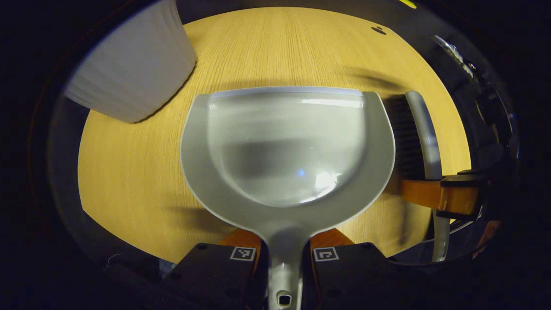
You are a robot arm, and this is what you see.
What is the range offset of point x=245, y=102 behind point x=225, y=262?
Answer: Just about 9.6 centimetres.
Relative to the camera, is point x=280, y=111 nearer than point x=227, y=249? (Y/N)
Answer: N
Give me the range from the camera to the white dustpan at x=287, y=152.
Answer: Roughly 15.4 centimetres from the viewpoint.
